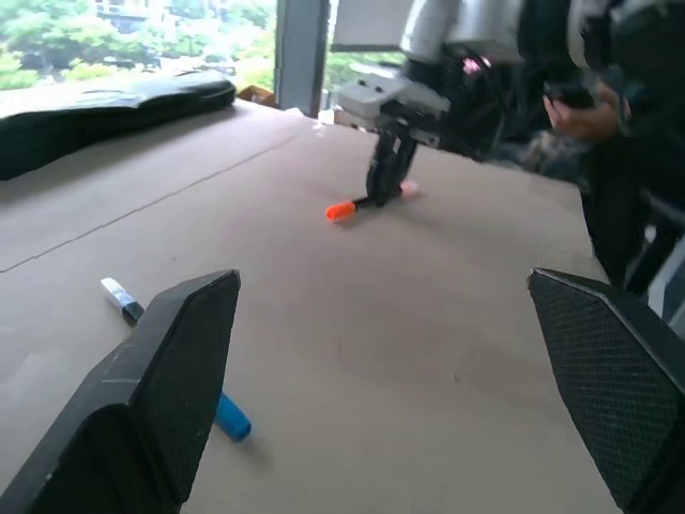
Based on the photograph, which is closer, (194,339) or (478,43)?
(194,339)

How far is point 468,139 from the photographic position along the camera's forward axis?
1.162ft

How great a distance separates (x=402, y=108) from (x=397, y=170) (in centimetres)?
6.8

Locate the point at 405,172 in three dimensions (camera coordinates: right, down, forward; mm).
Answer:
(59, -80, 396)

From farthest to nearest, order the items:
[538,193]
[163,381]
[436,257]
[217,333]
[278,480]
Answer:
[538,193] → [436,257] → [278,480] → [217,333] → [163,381]

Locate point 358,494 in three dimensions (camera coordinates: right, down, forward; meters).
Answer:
(0.006, 0.096, 0.171)

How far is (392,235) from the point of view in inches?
14.39

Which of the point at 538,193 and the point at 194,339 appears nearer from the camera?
the point at 194,339

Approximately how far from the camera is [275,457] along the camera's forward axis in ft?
0.591

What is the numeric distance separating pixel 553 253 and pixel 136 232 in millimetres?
357

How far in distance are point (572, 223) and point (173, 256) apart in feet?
1.385

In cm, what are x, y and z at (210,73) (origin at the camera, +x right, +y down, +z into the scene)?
(-22.0, -30.9, 69.9)

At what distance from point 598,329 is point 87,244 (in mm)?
326

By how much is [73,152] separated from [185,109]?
198 millimetres

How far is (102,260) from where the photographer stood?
28.8 centimetres

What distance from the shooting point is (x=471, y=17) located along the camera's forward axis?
0.305 m

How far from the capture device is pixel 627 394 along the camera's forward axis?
0.067 meters

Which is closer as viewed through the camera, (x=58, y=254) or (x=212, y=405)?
(x=212, y=405)

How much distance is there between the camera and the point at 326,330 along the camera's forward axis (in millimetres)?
253

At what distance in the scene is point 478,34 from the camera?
1.007 feet

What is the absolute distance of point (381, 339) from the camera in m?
0.252

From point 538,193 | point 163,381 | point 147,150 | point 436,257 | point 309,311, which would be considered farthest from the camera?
point 538,193

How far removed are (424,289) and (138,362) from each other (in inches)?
10.02
